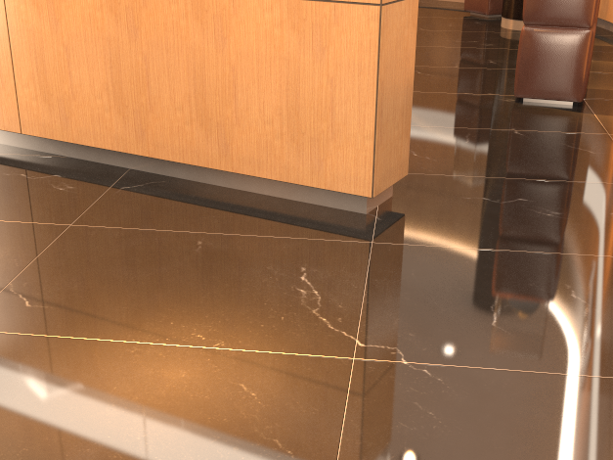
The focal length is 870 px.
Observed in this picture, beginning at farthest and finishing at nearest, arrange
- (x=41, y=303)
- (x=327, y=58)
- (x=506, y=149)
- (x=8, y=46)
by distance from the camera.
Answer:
1. (x=506, y=149)
2. (x=8, y=46)
3. (x=327, y=58)
4. (x=41, y=303)

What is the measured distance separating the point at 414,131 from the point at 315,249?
6.59ft

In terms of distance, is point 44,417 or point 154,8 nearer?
point 44,417

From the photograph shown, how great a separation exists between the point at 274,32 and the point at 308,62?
206mm

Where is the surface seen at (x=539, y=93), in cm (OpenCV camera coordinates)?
(161, -94, 607)

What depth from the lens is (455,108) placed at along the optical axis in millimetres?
5980

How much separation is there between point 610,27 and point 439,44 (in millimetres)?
2149

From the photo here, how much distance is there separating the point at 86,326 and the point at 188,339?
368 mm

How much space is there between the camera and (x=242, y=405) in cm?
249

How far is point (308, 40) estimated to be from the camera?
12.5 feet

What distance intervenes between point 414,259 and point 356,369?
0.92 m

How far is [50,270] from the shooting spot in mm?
3376

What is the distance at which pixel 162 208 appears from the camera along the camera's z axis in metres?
4.05

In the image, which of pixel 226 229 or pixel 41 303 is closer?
pixel 41 303

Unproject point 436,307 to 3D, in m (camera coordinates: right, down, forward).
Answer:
(0.47, 0.28, 3.11)

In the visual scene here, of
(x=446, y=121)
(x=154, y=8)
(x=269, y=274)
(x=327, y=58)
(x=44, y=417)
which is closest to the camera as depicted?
(x=44, y=417)

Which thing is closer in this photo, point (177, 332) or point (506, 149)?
point (177, 332)

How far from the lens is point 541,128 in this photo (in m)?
5.49

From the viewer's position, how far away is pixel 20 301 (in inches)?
123

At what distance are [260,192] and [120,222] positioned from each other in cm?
73

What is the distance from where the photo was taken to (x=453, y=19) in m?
10.0

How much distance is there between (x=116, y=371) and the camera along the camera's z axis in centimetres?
267

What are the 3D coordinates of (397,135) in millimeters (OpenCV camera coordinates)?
(417, -431, 4017)
